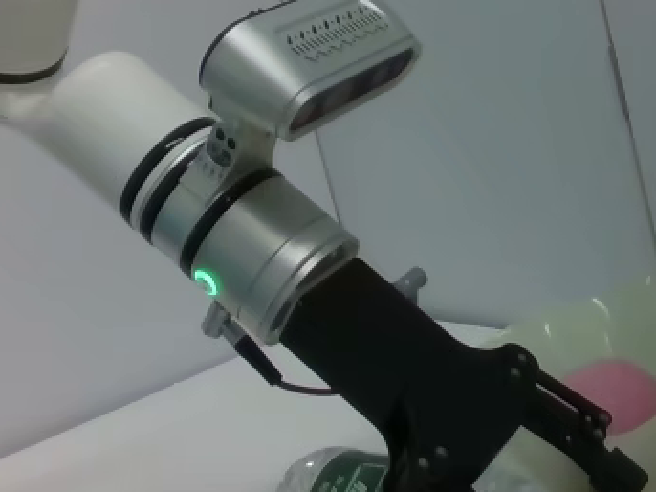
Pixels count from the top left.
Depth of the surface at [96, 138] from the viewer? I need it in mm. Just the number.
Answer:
495
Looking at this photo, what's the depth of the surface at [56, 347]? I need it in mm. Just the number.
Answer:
936
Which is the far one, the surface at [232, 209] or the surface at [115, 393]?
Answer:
surface at [115, 393]
